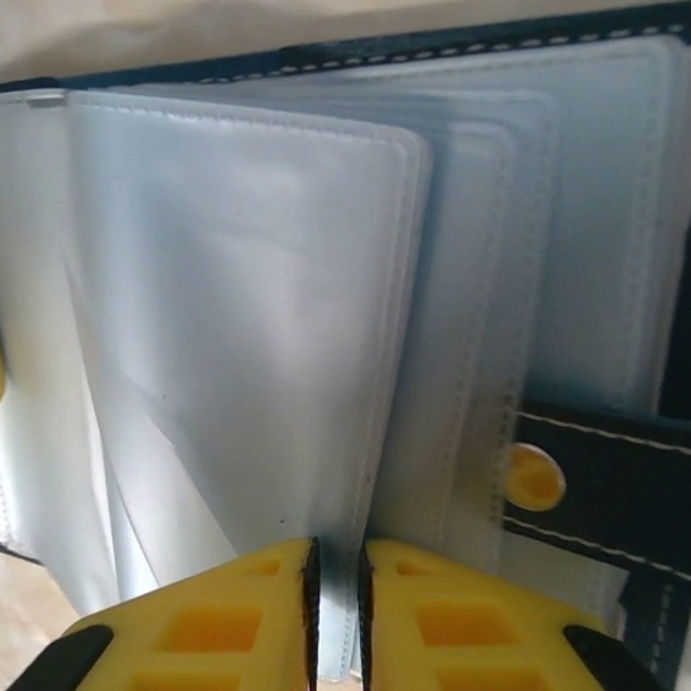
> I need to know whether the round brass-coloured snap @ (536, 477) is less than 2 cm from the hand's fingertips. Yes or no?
No
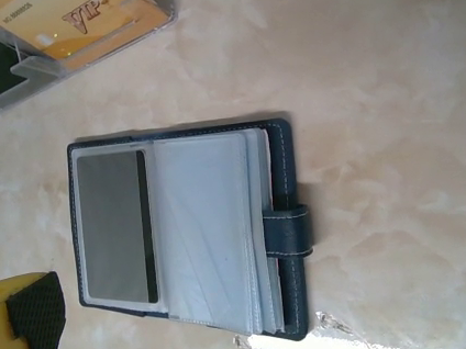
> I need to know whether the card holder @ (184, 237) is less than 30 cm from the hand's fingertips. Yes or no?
Yes
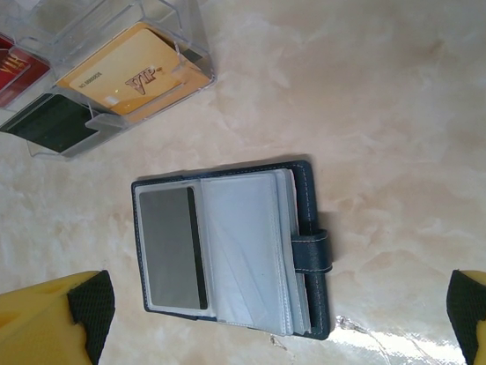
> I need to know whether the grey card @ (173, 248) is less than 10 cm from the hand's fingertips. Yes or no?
No
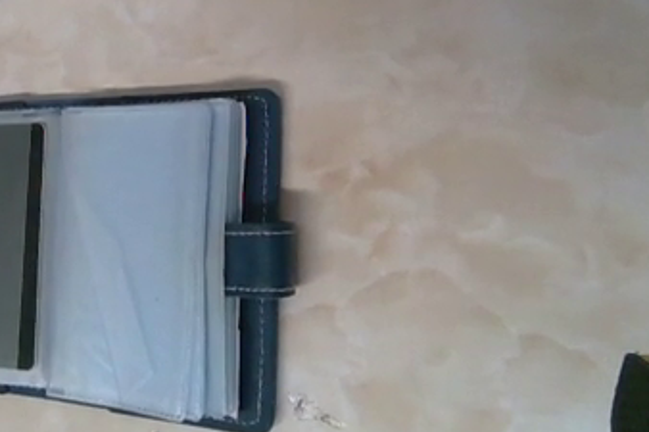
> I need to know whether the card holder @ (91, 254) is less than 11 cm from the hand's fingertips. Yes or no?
No
